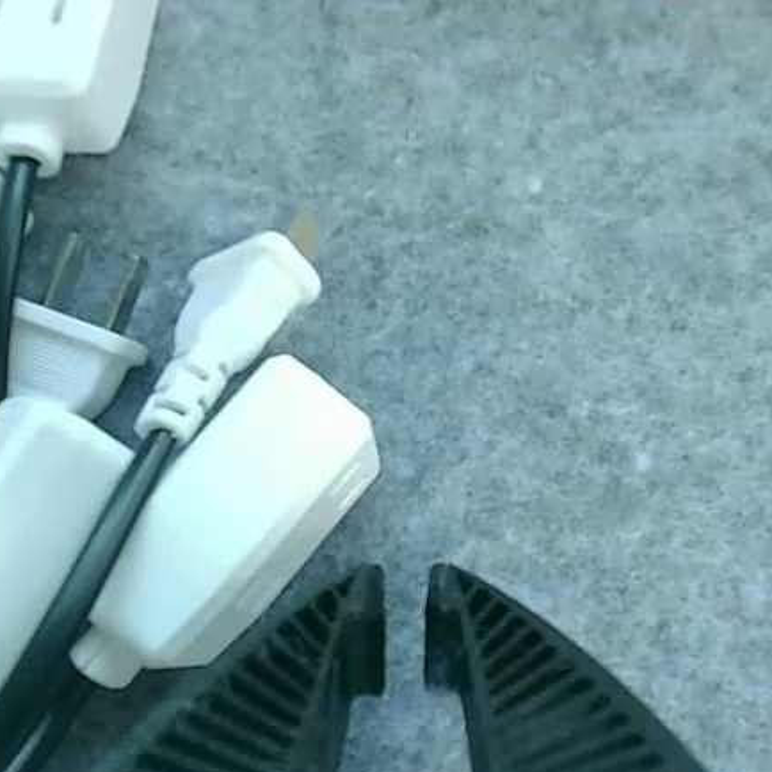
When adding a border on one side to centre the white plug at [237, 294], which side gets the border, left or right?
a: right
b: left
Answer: b
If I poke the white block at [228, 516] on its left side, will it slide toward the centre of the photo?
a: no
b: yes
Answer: b
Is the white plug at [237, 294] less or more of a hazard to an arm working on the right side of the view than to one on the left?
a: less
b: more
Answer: a
